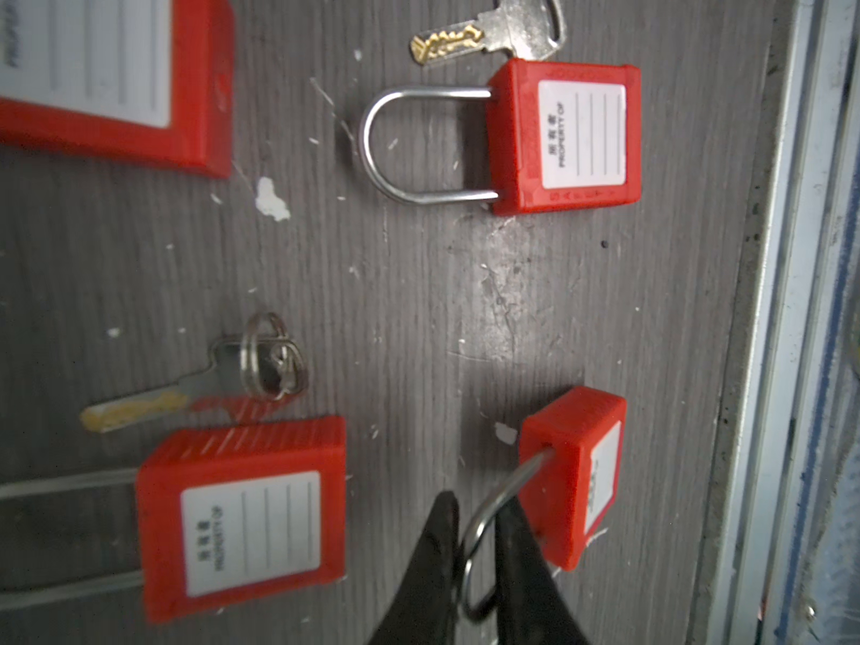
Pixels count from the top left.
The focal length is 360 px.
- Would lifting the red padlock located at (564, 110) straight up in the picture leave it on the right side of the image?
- yes
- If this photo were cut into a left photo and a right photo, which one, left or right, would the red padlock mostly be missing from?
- left
